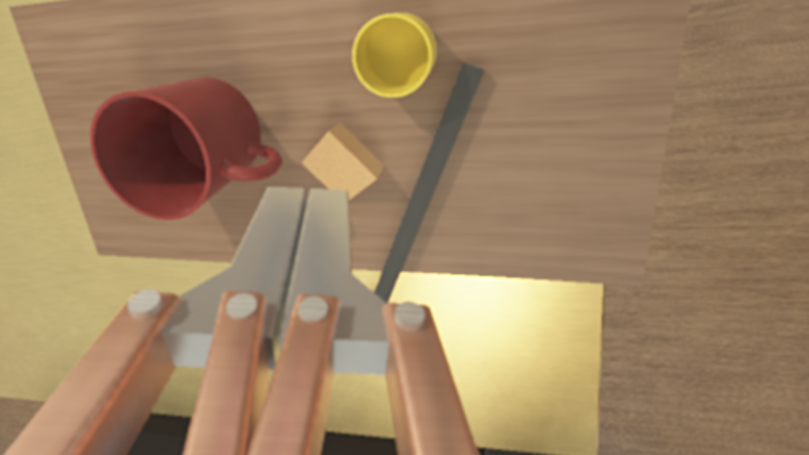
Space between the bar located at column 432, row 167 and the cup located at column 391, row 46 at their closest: 2 centimeters
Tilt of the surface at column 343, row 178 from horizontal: 30°
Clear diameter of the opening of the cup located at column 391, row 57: 5 centimeters
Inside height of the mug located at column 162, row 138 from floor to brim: 8 centimeters
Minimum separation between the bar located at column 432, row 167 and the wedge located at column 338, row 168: 3 centimeters
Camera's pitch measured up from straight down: 29°
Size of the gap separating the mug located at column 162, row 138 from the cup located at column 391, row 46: 8 centimeters
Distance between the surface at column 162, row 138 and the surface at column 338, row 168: 15 centimeters
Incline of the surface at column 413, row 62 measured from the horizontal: 0°
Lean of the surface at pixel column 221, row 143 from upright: 2°
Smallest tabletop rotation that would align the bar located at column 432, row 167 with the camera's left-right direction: 71°
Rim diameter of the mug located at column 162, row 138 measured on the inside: 8 centimeters
